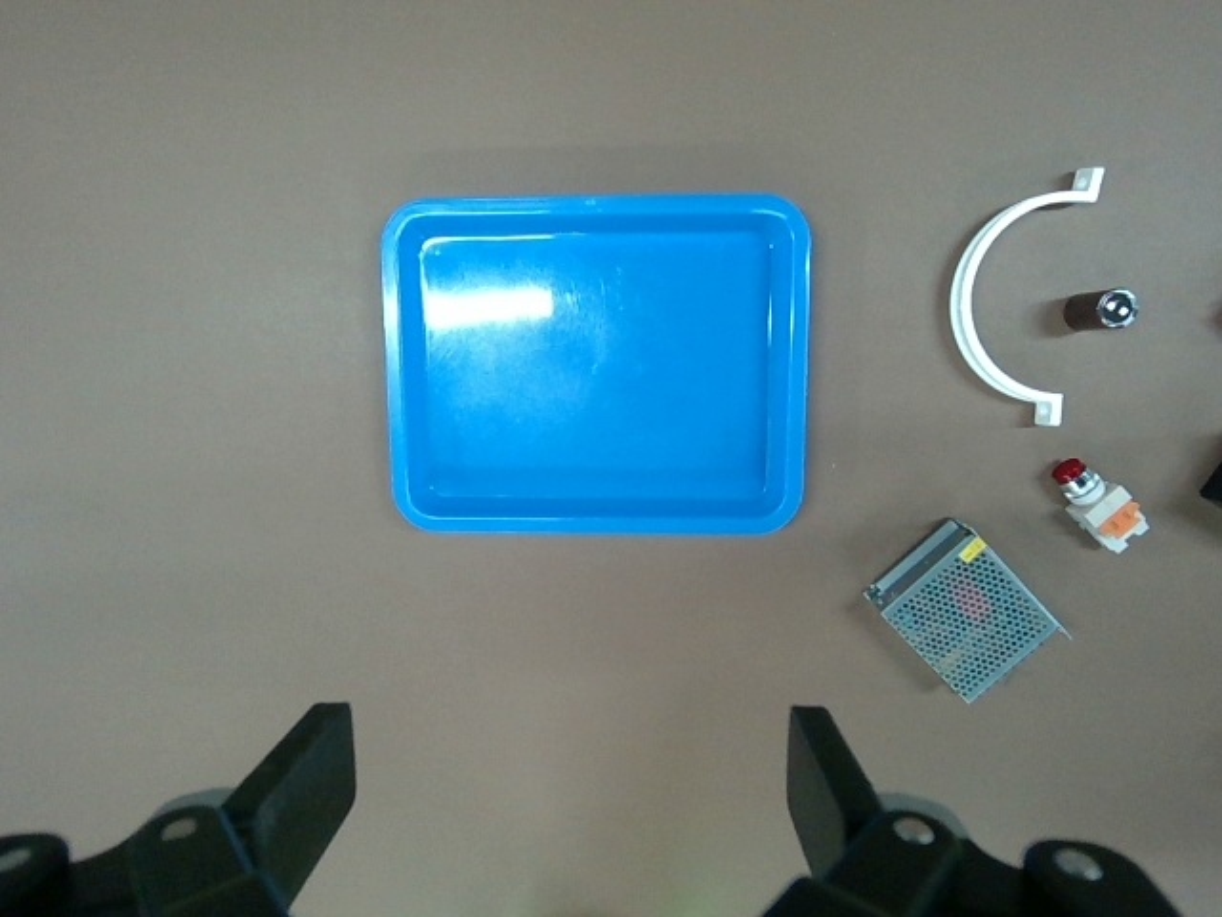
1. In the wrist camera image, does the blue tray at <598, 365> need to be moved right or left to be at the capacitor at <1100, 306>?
right
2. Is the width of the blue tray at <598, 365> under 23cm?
No
